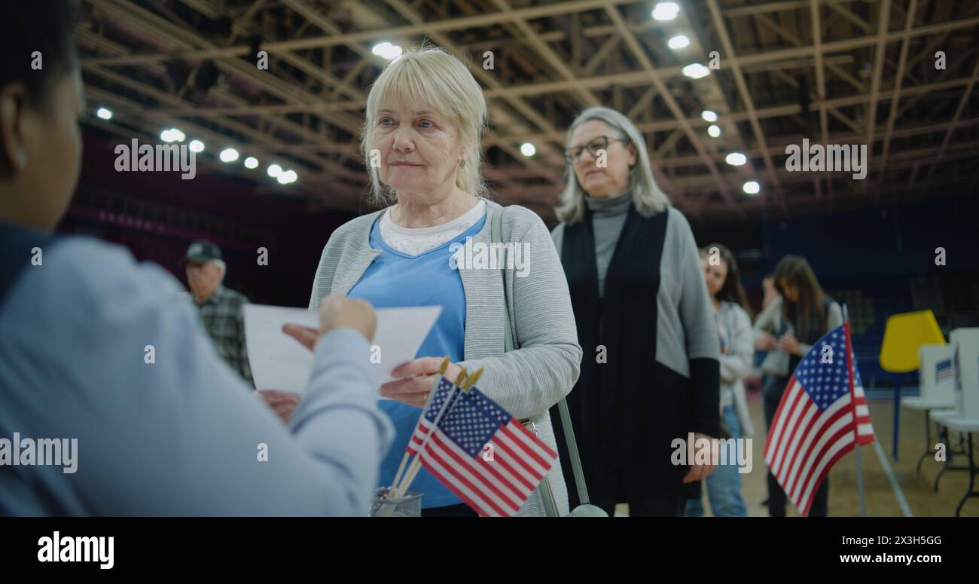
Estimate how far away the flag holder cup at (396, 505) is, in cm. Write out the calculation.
Edges: (372, 502), (421, 503)
Actual size ~ 7.8 cm
Size in the image = sqrt((421 - 372)**2 + (503 - 502)**2) = 49 px
Focal length ~ 720 px
Distance = focal length * actual size / size in the image = 720 * 7.8 / 49 = 114.6 cm
